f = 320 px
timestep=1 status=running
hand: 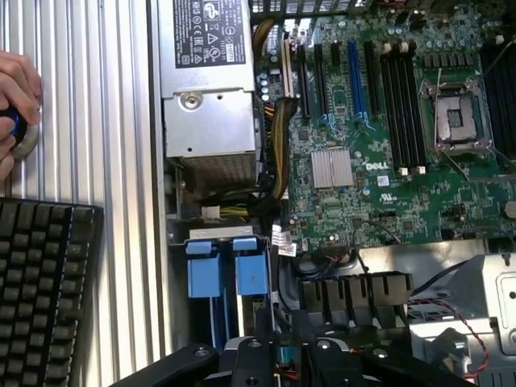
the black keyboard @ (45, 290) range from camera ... 33.4 cm
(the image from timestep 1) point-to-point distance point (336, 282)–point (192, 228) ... 13.5 cm
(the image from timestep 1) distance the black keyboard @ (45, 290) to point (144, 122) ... 21.8 cm
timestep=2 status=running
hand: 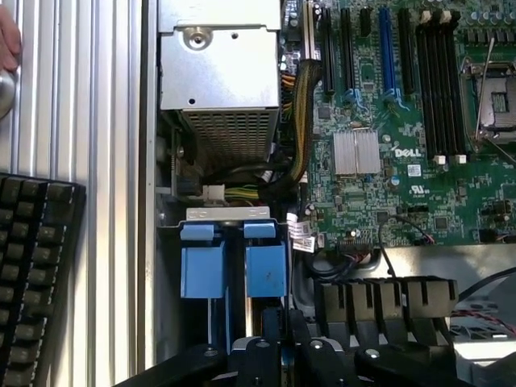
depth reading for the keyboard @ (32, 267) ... 28.3 cm
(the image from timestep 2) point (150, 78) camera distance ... 16.1 cm
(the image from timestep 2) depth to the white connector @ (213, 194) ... 22.1 cm
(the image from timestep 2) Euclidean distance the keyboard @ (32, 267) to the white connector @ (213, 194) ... 19.5 cm
